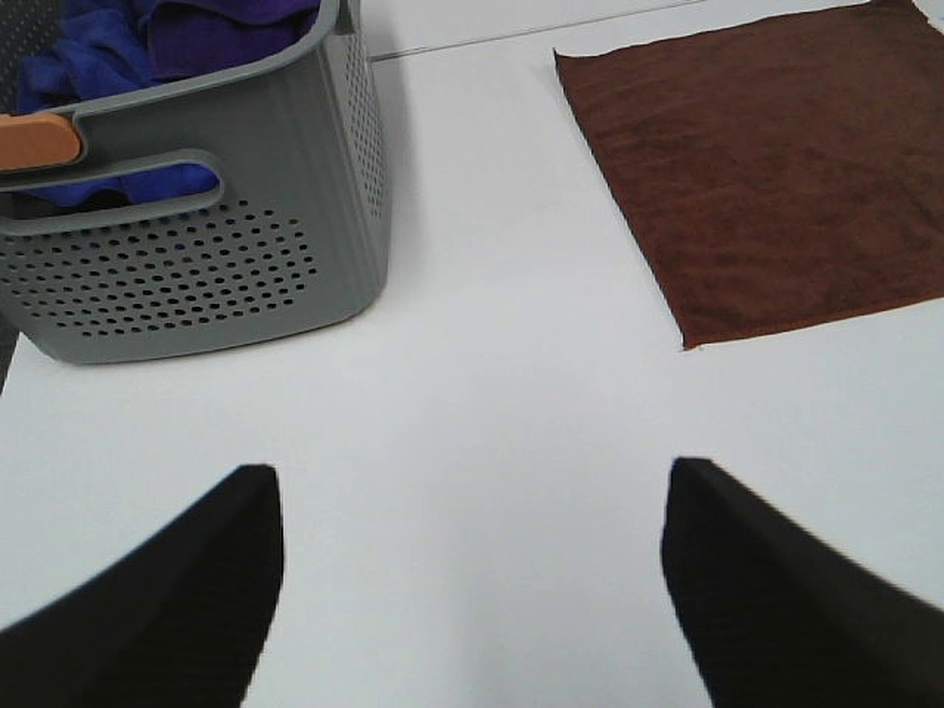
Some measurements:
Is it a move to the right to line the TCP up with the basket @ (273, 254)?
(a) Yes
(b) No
b
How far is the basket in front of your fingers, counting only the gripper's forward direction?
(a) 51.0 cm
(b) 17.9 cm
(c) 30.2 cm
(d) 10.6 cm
c
